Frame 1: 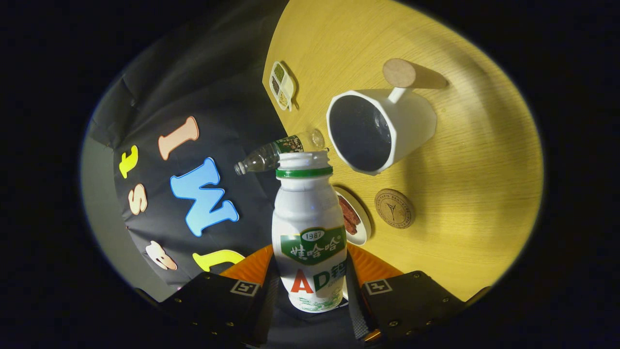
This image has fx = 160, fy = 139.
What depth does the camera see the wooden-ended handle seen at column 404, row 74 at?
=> Depth: 6.6 cm.
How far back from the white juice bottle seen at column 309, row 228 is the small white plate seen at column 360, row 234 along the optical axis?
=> The small white plate seen at column 360, row 234 is farther by 31.1 cm.
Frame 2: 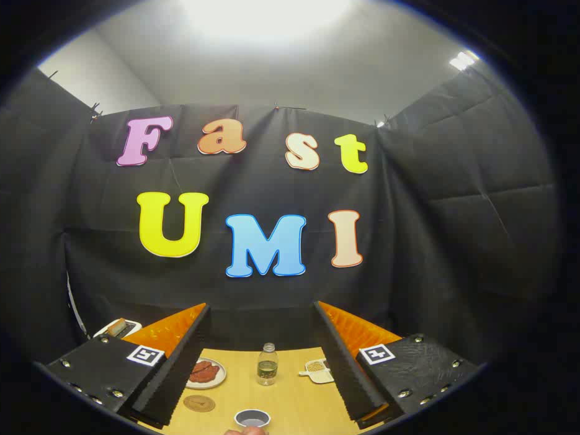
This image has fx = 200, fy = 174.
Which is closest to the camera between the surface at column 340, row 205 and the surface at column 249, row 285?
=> I'd say the surface at column 249, row 285.
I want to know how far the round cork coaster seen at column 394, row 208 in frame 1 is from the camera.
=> It's about 26.2 cm away.
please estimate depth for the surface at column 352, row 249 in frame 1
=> Approximately 11.9 cm.
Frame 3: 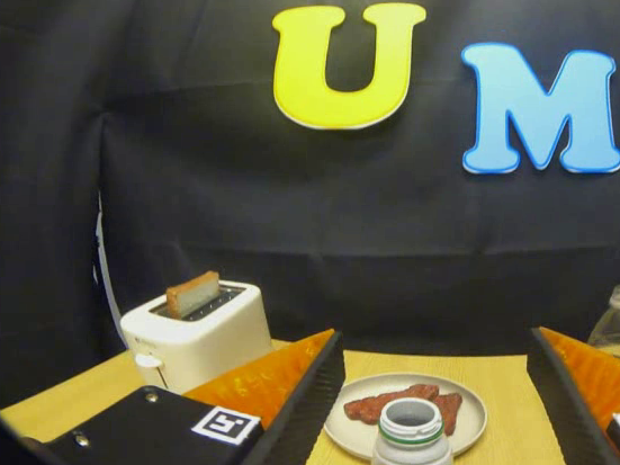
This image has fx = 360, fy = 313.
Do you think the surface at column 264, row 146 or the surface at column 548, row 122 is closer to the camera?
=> The surface at column 548, row 122 is closer to the camera.
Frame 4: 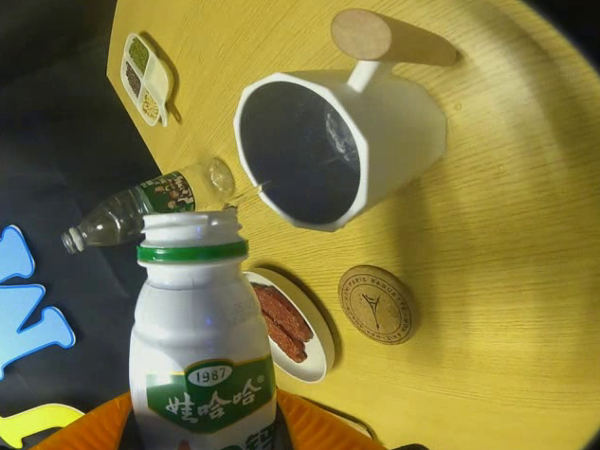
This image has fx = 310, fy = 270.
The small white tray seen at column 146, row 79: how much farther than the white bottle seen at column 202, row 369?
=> by 29.6 cm
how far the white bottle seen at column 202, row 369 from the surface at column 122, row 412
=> Just about 5.2 cm.
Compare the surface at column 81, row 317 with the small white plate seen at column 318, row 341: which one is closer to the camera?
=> Looks like the small white plate seen at column 318, row 341.
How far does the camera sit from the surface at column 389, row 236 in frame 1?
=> Approximately 30.5 cm.
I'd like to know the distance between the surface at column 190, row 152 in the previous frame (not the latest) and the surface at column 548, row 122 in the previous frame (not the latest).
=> Roughly 71.3 cm.
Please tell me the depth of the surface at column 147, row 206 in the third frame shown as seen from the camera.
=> It's 79.0 cm away.
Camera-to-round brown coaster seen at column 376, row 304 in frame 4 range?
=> That's 29.1 cm.
